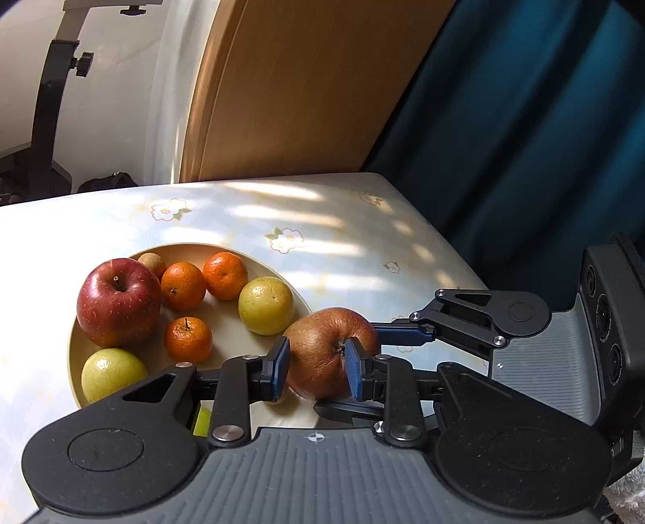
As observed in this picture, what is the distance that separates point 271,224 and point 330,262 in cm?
8.2

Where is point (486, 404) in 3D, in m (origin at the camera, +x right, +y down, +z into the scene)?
(0.045, 0.035, 0.066)

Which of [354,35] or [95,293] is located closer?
[95,293]

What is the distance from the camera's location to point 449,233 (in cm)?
55.2

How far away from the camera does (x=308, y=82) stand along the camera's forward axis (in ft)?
1.123

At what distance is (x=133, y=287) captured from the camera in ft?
0.554

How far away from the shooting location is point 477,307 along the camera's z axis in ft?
0.599

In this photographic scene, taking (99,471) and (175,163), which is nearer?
(99,471)

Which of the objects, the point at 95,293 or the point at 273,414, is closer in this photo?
the point at 95,293

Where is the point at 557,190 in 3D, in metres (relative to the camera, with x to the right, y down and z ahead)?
(0.396, -0.138, 0.370)

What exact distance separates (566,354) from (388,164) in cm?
50.7

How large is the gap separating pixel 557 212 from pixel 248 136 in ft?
1.672

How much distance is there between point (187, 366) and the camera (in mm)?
94

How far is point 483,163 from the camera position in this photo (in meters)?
0.456

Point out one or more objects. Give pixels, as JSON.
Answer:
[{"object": "small brown fruit", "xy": [152, 263]}]

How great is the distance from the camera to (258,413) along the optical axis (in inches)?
7.93

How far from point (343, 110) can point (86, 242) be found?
1.277 ft

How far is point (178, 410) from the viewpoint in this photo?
69 mm
